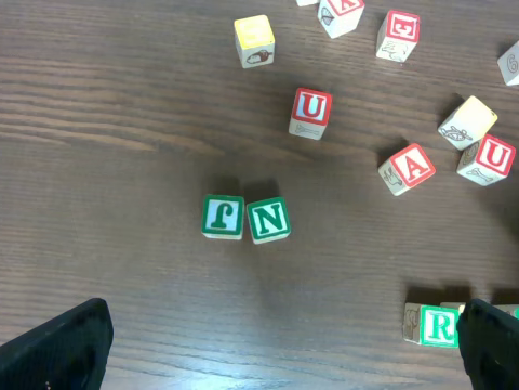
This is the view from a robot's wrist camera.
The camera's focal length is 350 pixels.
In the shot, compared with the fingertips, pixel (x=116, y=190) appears higher.
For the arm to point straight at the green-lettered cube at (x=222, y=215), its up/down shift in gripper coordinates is 6 cm down.
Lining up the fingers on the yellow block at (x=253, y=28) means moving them 2 cm left and 7 cm up.
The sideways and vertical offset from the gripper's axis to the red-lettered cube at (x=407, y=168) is 10 cm right and 3 cm down.
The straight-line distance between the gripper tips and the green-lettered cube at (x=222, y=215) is 18 cm.
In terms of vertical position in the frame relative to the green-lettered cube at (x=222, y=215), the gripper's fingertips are further down.
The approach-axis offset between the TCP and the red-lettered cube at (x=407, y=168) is 20 cm.
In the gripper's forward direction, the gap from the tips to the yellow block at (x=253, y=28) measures 27 cm.
